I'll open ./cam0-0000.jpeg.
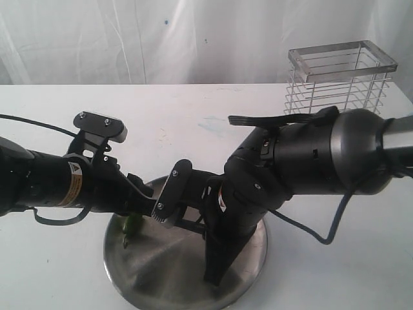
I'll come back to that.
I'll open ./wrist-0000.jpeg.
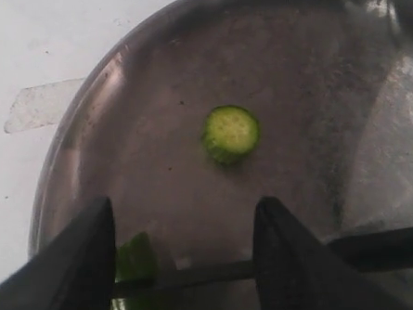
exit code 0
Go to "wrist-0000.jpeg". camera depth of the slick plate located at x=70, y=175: 192 millimeters.
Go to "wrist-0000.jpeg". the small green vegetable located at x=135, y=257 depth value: 188 millimeters.
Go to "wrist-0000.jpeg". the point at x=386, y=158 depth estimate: 225 millimeters.
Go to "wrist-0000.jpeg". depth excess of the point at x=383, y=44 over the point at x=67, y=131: 46 millimeters.
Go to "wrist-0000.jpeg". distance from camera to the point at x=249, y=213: 205 millimeters.
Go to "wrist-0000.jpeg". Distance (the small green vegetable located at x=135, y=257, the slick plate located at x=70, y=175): 43 millimeters.
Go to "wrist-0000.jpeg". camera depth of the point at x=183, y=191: 203 millimeters.
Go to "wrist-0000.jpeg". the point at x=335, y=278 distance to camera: 83 millimeters.
